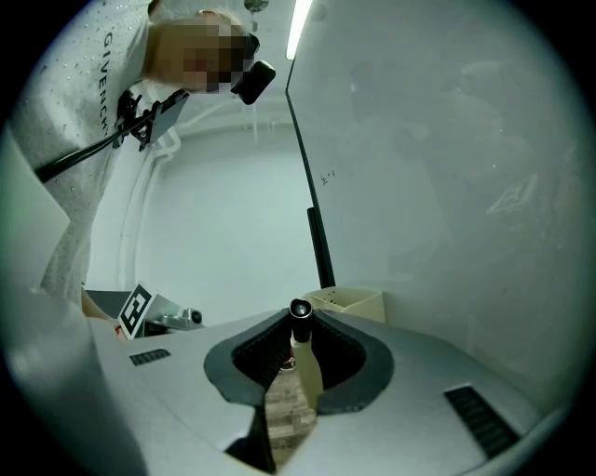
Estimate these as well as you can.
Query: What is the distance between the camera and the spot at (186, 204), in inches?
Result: 59.8
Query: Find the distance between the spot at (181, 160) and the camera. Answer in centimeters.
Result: 165.2
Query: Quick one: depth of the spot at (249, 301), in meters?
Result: 1.394
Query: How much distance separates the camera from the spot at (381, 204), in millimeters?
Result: 134
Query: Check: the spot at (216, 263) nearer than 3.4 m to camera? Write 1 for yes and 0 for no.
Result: 1
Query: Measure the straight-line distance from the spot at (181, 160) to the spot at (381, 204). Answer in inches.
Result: 106.7
